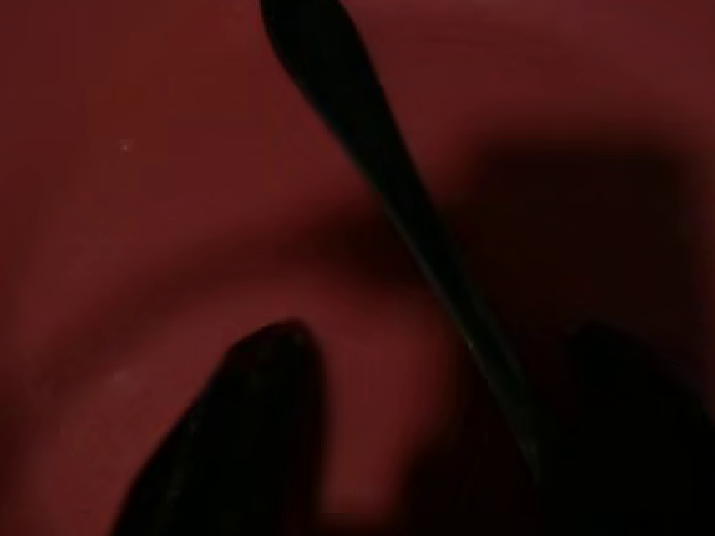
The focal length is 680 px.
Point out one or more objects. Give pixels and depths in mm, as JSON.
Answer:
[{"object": "dark spoon", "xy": [381, 191], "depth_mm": 114}]

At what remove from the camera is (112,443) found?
10.6 cm

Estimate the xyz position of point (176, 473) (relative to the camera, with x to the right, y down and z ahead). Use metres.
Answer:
(-0.020, 0.023, 0.076)

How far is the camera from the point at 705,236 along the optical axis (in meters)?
0.109

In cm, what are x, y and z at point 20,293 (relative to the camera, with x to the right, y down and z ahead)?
(-5.9, 0.4, 12.1)

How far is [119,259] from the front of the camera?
11.8 centimetres

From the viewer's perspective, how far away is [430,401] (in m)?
0.104

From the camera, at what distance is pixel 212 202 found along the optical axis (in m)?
0.121

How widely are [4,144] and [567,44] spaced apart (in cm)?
10.3

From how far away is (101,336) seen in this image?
11.7 centimetres

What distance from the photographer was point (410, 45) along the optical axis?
12.5 cm

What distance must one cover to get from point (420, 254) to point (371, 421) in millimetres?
27

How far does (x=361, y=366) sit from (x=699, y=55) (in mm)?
80

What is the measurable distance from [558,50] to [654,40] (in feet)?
0.054

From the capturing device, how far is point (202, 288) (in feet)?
0.378
